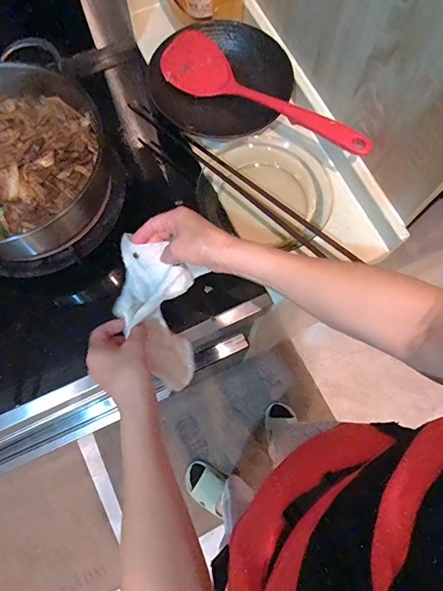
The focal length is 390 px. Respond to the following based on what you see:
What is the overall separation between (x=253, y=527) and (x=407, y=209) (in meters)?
0.437

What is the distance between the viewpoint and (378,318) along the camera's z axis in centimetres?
37.9

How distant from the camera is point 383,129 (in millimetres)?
499

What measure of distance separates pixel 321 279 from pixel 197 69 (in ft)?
1.398

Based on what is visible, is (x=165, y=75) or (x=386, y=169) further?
(x=165, y=75)

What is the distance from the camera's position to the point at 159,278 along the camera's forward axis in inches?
19.81

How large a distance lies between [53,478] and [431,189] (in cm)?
125.8

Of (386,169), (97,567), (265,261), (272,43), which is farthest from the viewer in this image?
(97,567)

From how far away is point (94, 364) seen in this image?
427 millimetres

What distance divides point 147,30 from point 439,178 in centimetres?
57.6

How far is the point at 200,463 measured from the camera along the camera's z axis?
119.6 cm

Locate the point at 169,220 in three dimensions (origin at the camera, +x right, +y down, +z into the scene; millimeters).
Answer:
(-60, -86, 450)

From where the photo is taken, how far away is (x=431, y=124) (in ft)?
1.433

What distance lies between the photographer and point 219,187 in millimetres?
596

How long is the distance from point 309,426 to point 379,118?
99.3cm

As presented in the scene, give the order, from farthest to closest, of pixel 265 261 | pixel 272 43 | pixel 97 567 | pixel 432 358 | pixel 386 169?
1. pixel 97 567
2. pixel 272 43
3. pixel 386 169
4. pixel 265 261
5. pixel 432 358

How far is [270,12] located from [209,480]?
1.160 meters

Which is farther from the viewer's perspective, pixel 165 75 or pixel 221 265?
pixel 165 75

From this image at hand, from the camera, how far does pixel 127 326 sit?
0.467 meters

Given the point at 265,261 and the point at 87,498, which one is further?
the point at 87,498

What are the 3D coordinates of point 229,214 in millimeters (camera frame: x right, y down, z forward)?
(12, -122, 593)

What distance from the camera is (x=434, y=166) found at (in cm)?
46.8

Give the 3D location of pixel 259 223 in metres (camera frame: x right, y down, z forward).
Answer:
(0.057, -0.106, 0.582)
